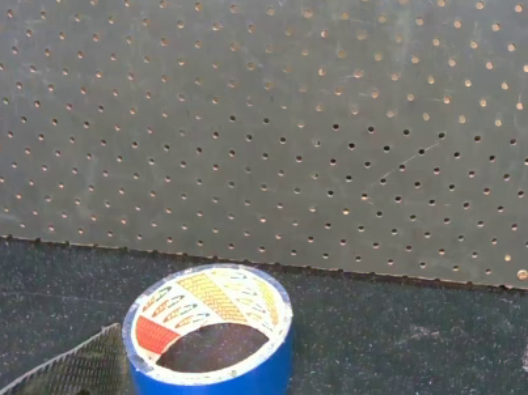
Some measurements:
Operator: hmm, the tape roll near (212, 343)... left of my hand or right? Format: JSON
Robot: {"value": "left"}
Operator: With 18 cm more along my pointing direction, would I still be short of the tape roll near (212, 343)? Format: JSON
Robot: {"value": false}
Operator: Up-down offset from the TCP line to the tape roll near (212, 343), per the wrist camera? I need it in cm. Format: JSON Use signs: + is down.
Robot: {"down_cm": 14.6}
